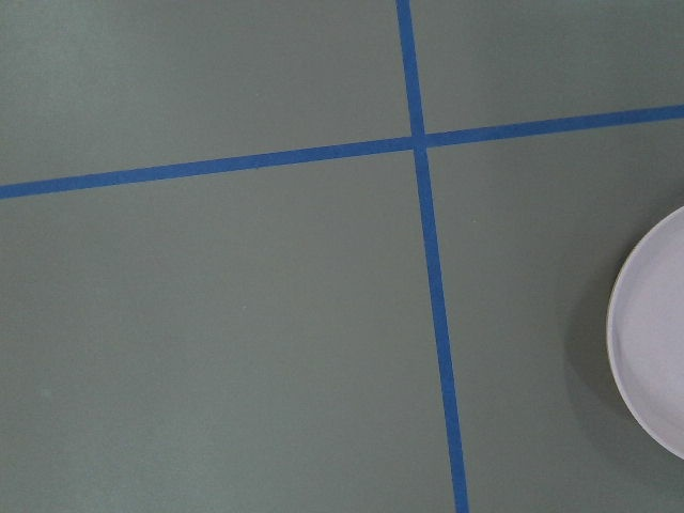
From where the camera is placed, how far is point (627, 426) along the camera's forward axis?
36.9cm

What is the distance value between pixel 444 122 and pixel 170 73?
8.27 inches

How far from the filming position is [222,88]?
375mm

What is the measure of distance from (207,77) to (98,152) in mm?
101

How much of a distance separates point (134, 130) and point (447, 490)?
361 mm

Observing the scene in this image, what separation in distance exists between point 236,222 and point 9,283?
0.18 metres

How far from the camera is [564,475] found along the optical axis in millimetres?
371

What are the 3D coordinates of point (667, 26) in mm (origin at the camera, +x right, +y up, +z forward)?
(241, 172, 365)

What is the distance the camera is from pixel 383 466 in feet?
1.23

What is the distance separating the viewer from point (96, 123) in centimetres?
37.8

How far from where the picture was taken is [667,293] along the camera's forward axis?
36.1 centimetres

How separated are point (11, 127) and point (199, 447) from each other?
0.28 m

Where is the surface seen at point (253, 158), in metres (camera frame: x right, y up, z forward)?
(-0.067, 0.076, 0.375)

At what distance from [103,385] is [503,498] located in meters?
0.32

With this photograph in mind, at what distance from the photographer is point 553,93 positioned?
1.208 feet

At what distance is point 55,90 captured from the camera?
379 millimetres

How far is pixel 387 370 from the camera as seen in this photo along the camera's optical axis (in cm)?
37.4

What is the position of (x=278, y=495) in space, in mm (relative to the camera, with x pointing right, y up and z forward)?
(-48, -180, 377)
